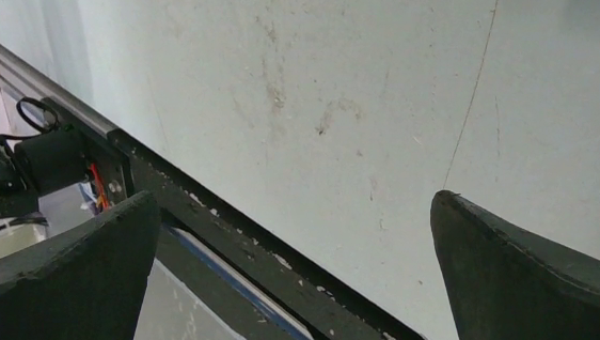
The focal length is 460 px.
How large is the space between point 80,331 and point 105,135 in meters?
0.400

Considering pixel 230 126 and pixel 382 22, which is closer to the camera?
pixel 382 22

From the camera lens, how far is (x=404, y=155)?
0.733 ft

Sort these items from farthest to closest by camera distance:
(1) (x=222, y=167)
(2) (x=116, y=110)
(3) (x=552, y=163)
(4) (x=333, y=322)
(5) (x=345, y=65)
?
(2) (x=116, y=110)
(1) (x=222, y=167)
(4) (x=333, y=322)
(5) (x=345, y=65)
(3) (x=552, y=163)

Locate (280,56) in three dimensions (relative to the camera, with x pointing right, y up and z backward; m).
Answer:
(-0.011, 0.064, -0.255)

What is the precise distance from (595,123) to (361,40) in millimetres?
102

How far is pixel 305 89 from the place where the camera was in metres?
0.251

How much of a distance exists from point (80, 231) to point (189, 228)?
31.2cm

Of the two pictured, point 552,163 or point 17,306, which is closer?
point 17,306

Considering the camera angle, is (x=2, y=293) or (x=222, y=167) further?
(x=222, y=167)

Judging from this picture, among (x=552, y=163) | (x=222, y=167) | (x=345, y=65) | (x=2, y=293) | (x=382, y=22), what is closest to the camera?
(x=2, y=293)

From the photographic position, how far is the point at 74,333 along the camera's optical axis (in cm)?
9.6

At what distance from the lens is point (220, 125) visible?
32.1cm

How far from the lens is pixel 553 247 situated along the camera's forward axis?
0.313ft

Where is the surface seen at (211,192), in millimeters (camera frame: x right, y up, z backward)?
(-70, -18, -368)

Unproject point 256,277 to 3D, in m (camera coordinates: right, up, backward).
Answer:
(-0.034, -0.083, -0.361)

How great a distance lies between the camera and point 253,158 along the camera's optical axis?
309mm

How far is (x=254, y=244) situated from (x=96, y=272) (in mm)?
242

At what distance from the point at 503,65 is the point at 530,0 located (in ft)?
0.083

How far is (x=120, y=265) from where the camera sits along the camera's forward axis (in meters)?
0.119

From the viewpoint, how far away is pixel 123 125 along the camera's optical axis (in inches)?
17.08

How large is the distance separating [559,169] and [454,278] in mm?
78

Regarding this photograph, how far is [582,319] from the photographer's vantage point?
0.232ft
